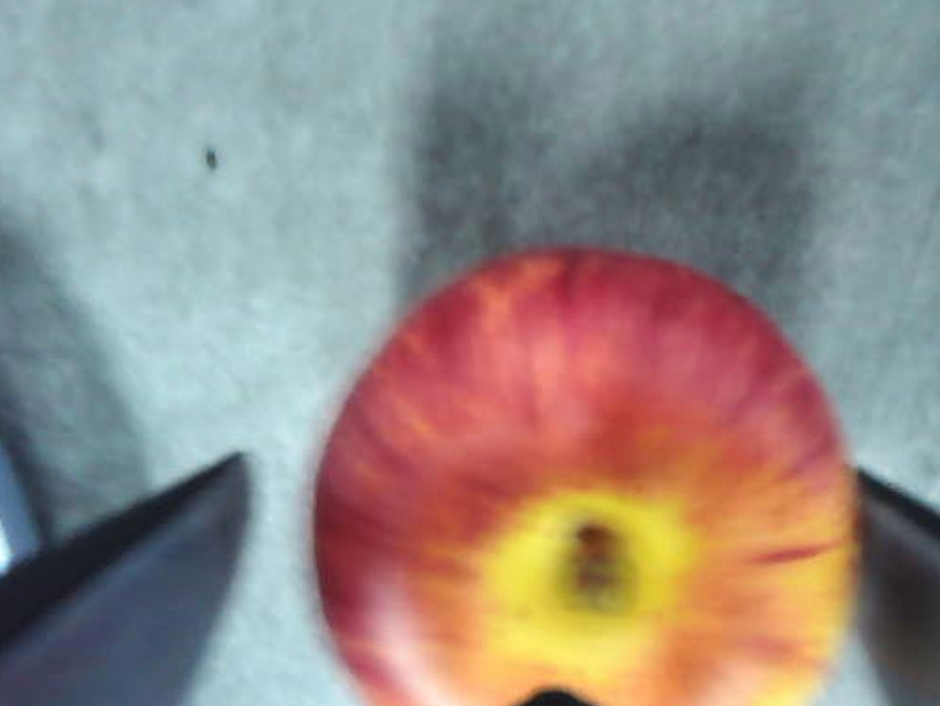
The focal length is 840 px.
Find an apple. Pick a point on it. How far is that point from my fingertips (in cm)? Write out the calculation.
Where the fingertips would meet: pixel (541, 474), depth ~ 13.4 cm
Apple: pixel (588, 491), depth ~ 9.6 cm
Ahead = object depth - fingertip depth = 9.6 - 13.4 = -3.8 cm
Right of the fingertips ~ 0.5 cm
Down from the fingertips ~ -0.5 cm
Total distance = sqrt(ahead**2 + right**2 + down**2) = sqrt((-3.8)**2 + 0.5**2 + (-0.5)**2) = 3.9 cm
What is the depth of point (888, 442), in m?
0.152
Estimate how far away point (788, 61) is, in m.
0.144
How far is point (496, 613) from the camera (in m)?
0.099
